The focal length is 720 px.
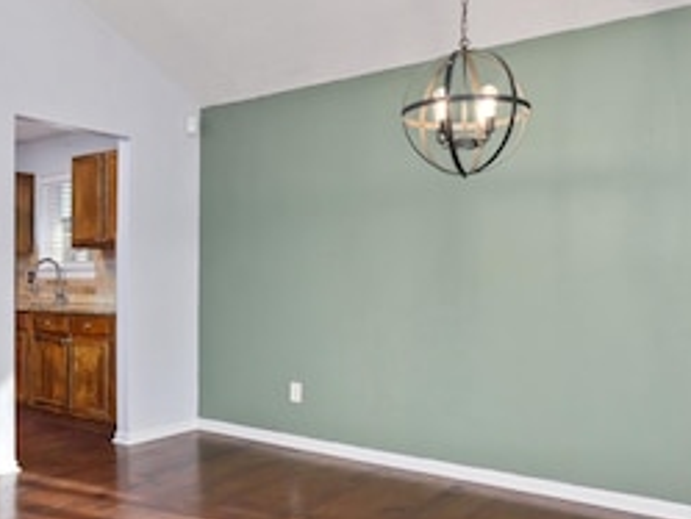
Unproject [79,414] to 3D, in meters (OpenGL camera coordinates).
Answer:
(-2.20, -1.27, -5.68)

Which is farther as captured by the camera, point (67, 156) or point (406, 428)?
point (67, 156)

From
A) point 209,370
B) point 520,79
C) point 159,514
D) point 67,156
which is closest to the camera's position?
point 159,514

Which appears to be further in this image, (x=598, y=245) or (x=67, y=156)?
(x=67, y=156)

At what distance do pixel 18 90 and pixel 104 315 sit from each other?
191 centimetres

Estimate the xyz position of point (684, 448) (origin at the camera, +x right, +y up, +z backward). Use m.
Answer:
(1.61, -0.91, -3.57)

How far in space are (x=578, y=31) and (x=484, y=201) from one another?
1.00 meters

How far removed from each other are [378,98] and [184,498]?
2.67 m

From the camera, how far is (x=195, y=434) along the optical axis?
17.0 ft

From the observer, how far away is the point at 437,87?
2787mm

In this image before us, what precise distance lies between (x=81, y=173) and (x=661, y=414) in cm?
448

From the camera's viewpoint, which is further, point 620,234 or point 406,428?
point 406,428

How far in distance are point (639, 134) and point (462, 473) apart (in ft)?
6.84

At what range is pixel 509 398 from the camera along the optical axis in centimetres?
407

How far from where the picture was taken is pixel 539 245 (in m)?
3.99

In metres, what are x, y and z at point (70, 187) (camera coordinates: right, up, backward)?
(-2.51, 0.65, -6.33)

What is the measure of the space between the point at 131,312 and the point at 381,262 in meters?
1.79

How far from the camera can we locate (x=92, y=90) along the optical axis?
4.57 m

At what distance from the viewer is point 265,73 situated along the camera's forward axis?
488 centimetres

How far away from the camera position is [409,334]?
14.6 feet

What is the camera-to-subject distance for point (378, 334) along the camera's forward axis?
4572mm

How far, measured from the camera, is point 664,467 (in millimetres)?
3614

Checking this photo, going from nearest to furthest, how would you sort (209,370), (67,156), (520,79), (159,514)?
(159,514), (520,79), (209,370), (67,156)
